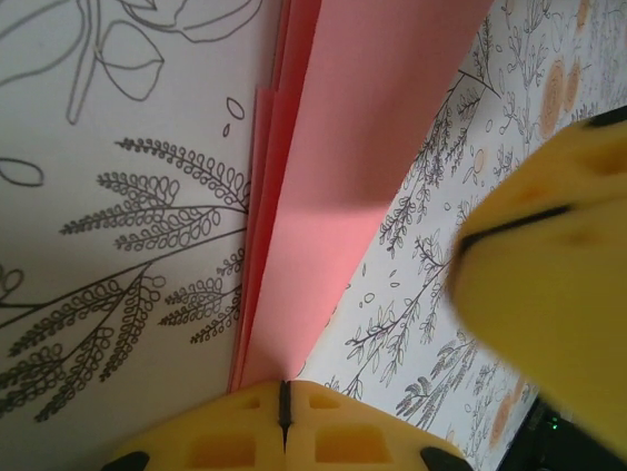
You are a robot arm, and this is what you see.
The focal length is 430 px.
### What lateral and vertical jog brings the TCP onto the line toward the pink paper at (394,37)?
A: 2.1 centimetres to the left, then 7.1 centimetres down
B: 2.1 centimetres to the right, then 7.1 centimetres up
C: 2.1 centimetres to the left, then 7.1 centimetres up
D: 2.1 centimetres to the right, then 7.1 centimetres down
B

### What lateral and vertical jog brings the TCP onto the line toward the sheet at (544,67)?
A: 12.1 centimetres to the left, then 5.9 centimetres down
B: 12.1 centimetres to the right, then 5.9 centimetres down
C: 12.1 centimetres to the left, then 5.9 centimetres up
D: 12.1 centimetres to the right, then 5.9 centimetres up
D

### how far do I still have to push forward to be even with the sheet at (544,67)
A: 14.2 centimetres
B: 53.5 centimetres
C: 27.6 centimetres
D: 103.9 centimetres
A

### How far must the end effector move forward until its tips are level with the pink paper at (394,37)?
2.2 centimetres

